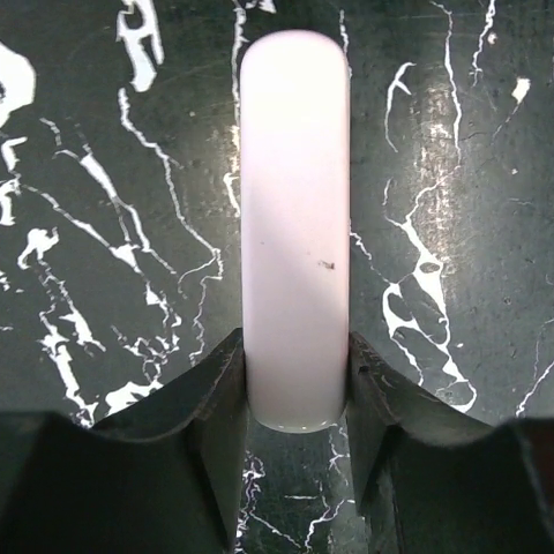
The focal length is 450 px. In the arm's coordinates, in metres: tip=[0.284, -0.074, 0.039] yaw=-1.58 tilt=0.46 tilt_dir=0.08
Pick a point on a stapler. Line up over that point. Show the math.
Stapler: at (293, 231)
Where the gripper would land: (297, 339)
Error right in the picture: about 0.001 m
Error up in the picture: about 0.043 m
Picture right, in the arm's axes = (cos(yaw), sin(yaw)) = (cos(-1.58), sin(-1.58)) = (-0.009, -1.000)
Picture up, in the arm's axes = (-sin(yaw), cos(yaw)) = (1.000, -0.009)
Move = error right * picture right + error up * picture up = 0.001 * (-0.009, -1.000) + 0.043 * (1.000, -0.009) = (0.043, -0.001) m
Goal = tip + move = (0.284, -0.074) + (0.043, -0.001) = (0.327, -0.075) m
Length of the move = sqrt(0.043^2 + (-0.001)^2) = 0.043 m
Already lined up (within 0.02 m)? 0.043 >= 0.02, so no
